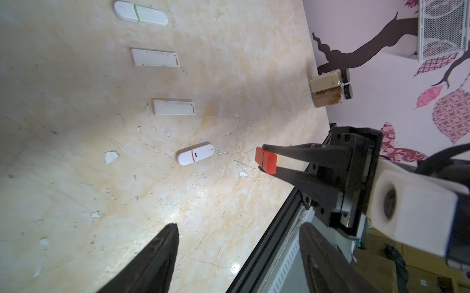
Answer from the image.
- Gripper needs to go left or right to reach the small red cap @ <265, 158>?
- right
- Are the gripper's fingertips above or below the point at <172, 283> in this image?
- above
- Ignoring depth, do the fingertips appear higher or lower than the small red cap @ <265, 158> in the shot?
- lower
